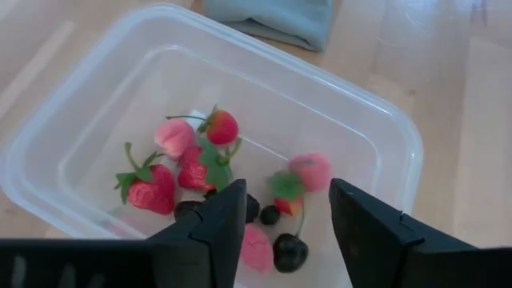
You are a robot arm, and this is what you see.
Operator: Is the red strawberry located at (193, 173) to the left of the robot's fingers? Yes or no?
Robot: yes
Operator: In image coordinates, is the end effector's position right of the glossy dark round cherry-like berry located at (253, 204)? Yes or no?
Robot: yes
